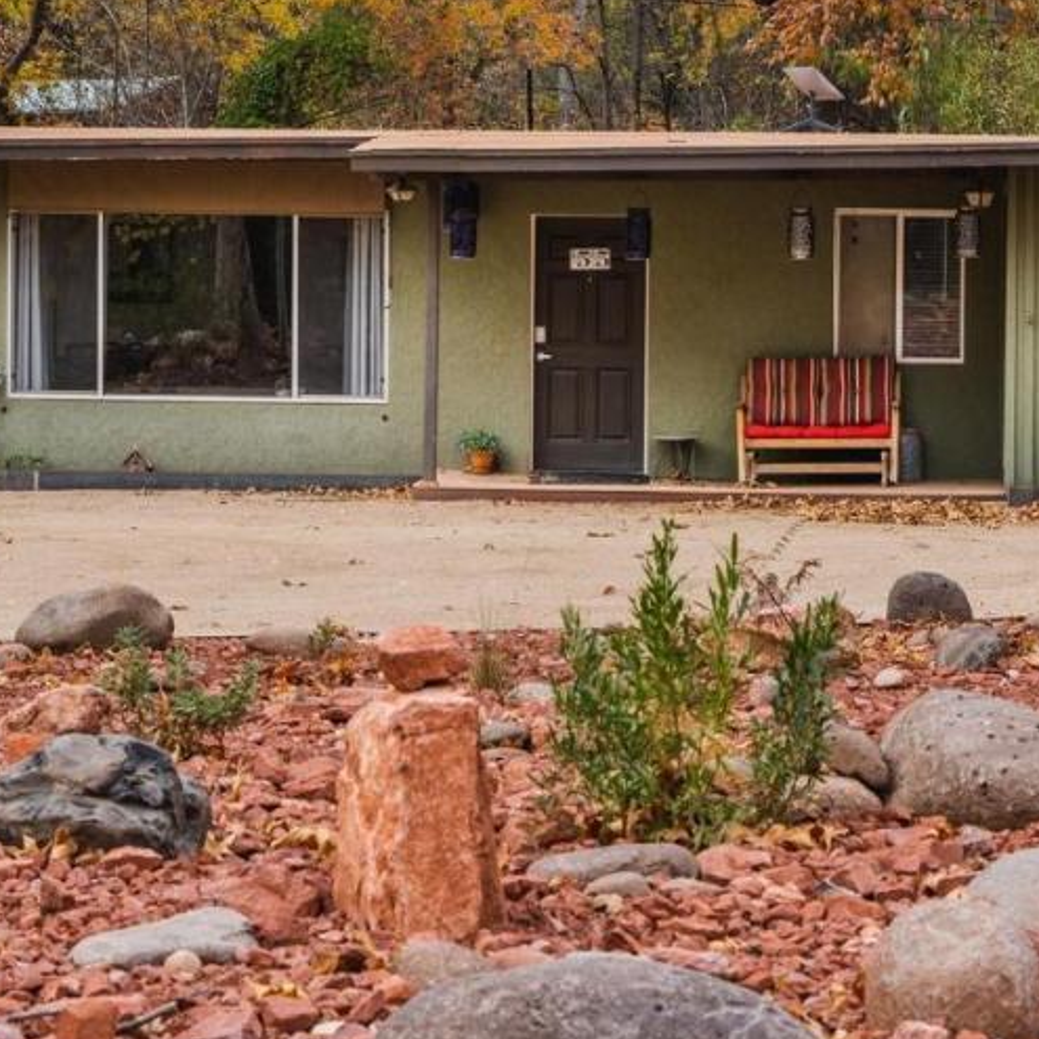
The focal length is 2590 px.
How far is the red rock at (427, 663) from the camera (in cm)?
846.1
